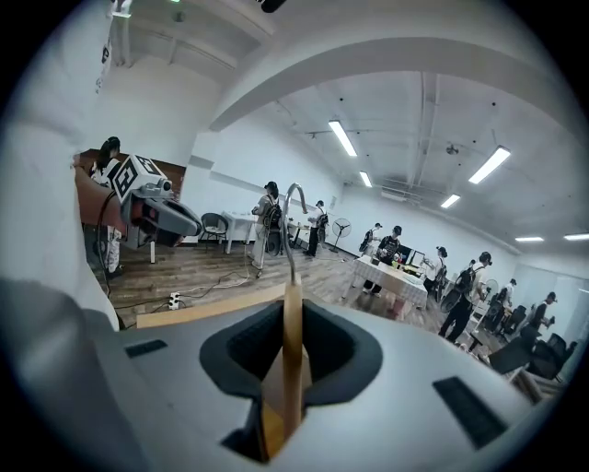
Is the point at (333, 193) set back farther from the camera than the point at (225, 276)?
Yes.
From where this photo was taken, how far away is the point at (244, 288) (m)? Leave out the unit.
1.81
Can you see whether the point at (259, 289) or the point at (311, 127) is farther from the camera?
point at (311, 127)
Estimate depth: the point at (237, 128). Use m. Leave out the unit.
2.08
What's the range from the camera to the point at (337, 214) (m)? Leave out the unit.
5.91
